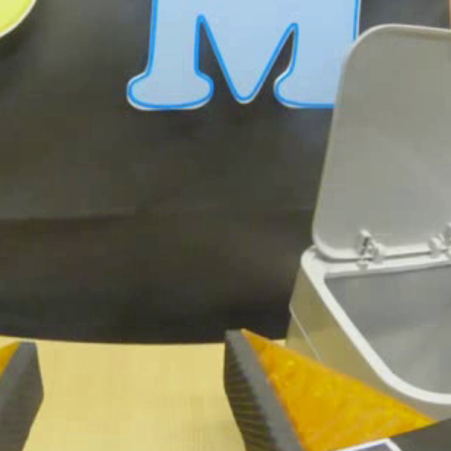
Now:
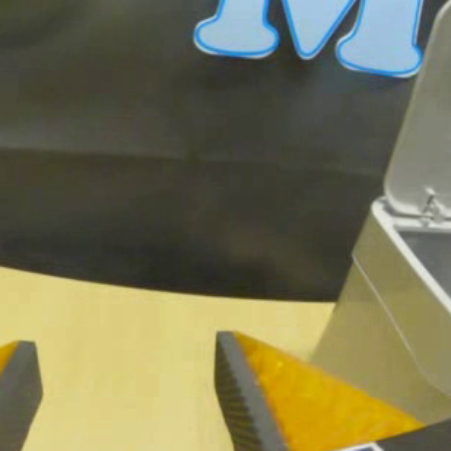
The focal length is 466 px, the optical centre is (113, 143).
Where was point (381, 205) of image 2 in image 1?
[312, 254]
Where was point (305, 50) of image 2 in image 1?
[242, 94]
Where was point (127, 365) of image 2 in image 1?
[94, 423]
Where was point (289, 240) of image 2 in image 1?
[251, 282]
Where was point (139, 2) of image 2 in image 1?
[67, 63]
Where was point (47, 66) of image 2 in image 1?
out of view
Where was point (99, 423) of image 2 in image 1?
out of view
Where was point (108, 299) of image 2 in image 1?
[73, 358]
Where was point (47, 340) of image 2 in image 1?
hidden
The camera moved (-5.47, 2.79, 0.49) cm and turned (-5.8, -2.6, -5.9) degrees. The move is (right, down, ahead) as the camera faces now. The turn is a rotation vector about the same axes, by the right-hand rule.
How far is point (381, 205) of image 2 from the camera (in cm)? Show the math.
In image 1: (312, 254)
Lens distortion: too large to triangulate
Estimated depth ≈ 36.8 cm
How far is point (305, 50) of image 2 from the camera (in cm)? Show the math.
In image 1: (242, 94)
Lens distortion: too large to triangulate
Estimated depth ≈ 60.7 cm
